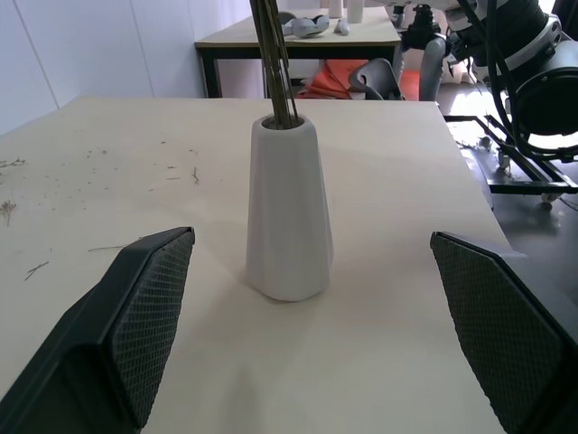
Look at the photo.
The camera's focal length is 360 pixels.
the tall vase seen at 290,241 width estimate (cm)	5.7
